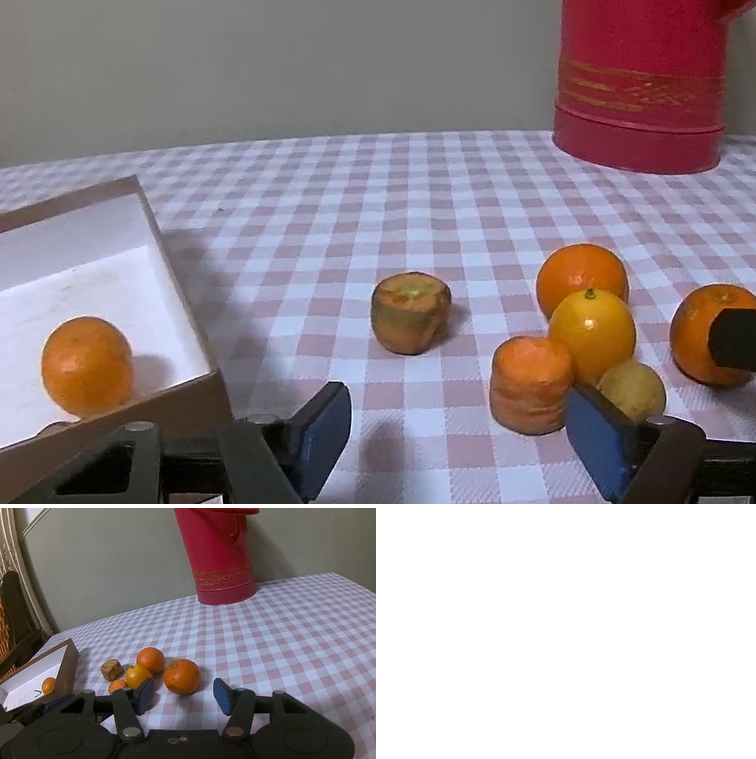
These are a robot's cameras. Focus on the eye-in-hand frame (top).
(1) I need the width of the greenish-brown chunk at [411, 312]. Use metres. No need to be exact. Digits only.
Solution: 0.03
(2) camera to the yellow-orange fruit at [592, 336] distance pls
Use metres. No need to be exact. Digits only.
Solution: 0.19
